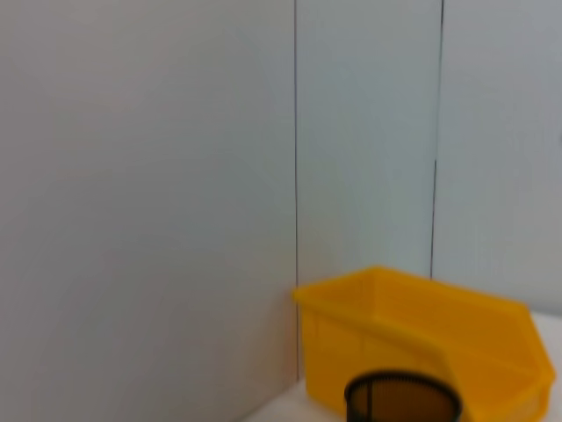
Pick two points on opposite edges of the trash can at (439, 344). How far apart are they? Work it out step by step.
Physical size ≈ 23.5 cm
Edge pixels: (302, 338), (545, 350)
Apparent size = √((545 − 302)² + (350 − 338)²) = 243 px
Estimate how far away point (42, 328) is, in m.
0.369
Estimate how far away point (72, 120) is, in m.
0.371
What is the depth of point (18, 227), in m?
0.349
